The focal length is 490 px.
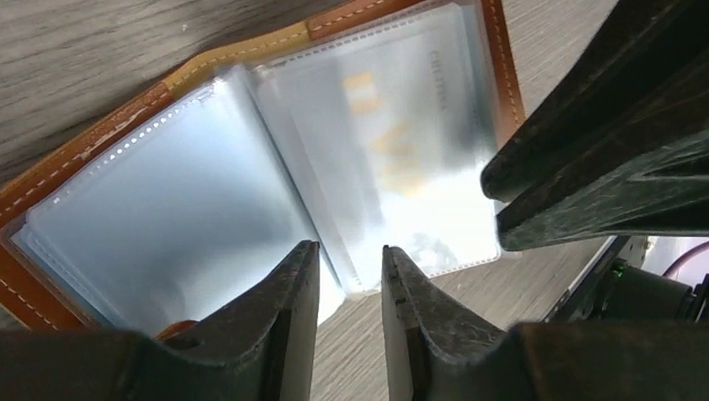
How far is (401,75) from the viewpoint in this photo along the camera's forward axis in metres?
0.131

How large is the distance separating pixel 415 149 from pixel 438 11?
0.128 ft

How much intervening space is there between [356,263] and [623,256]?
367 millimetres

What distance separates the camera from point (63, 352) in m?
0.033

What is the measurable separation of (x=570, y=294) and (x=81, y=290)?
14.69 inches

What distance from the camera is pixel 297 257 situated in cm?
12.5

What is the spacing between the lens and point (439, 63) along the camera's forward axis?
131 mm

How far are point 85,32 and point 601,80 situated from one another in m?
0.116

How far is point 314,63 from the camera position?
0.126m

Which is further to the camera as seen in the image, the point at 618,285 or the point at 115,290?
the point at 618,285

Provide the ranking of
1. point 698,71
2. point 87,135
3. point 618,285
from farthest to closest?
point 618,285
point 87,135
point 698,71

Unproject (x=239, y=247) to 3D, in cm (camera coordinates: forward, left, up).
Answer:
(13.9, 3.3, -1.3)

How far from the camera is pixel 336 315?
0.197 m

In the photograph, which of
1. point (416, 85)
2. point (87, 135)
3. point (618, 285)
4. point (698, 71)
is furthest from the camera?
point (618, 285)

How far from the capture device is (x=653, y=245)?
1.580 ft

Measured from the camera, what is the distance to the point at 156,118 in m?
0.117

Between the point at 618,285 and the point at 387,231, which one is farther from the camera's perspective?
the point at 618,285

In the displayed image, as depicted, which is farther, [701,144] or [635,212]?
[635,212]

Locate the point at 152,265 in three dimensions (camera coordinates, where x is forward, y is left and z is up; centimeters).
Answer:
(12.2, 5.1, -1.6)

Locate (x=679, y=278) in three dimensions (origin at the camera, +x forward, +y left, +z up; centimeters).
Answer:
(45.3, -30.5, -7.3)

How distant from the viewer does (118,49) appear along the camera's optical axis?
0.114 m
